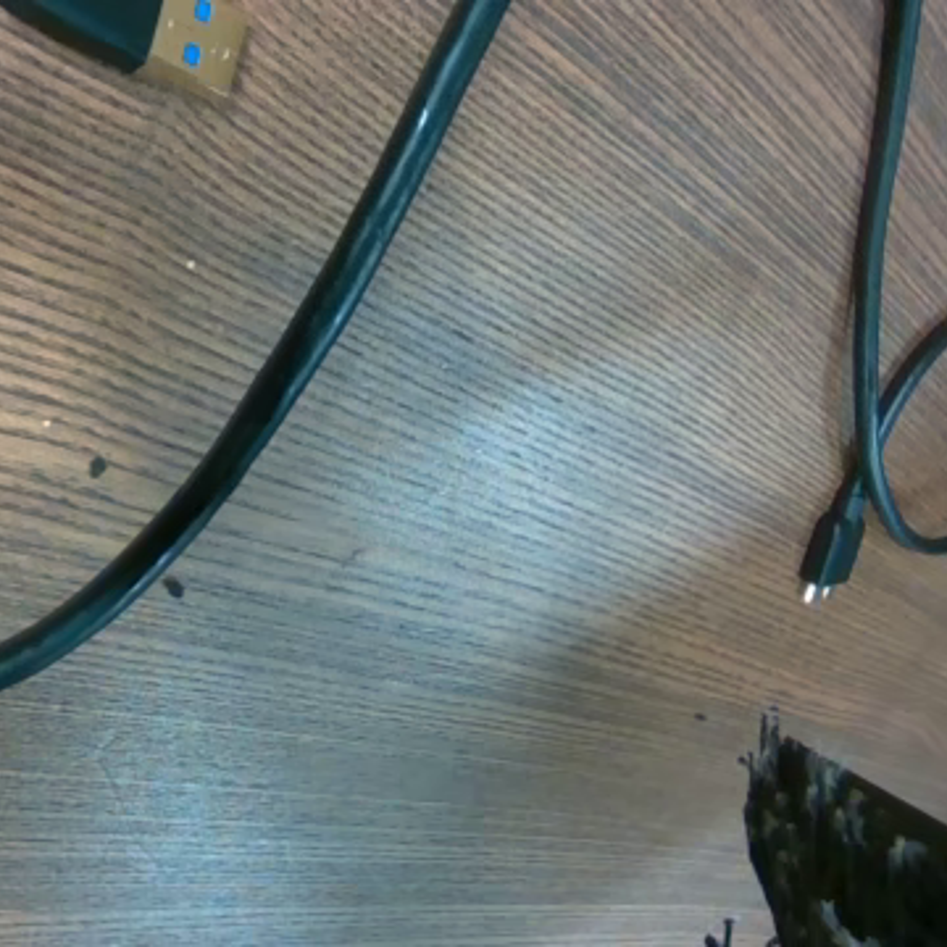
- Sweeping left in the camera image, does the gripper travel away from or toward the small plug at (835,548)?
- Away from
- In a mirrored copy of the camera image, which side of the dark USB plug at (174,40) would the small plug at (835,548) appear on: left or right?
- Left
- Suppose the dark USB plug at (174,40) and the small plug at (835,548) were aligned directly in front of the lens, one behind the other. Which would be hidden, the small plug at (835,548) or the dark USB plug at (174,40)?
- The small plug
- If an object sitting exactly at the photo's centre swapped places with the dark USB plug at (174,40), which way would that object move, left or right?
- Left
